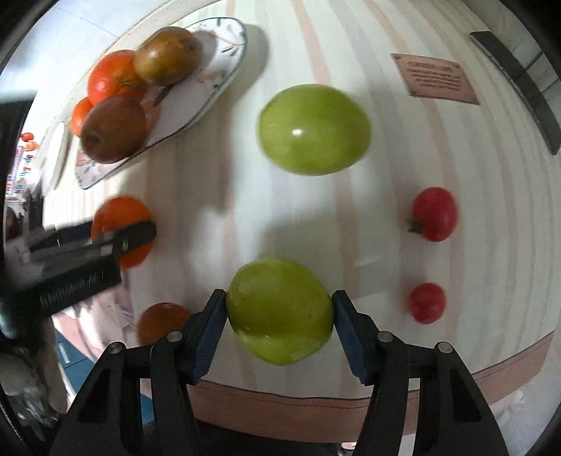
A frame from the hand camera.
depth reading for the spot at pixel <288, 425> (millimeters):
148
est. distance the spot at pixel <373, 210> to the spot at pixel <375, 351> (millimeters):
88
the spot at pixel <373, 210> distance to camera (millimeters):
126
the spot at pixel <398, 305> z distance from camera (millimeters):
123
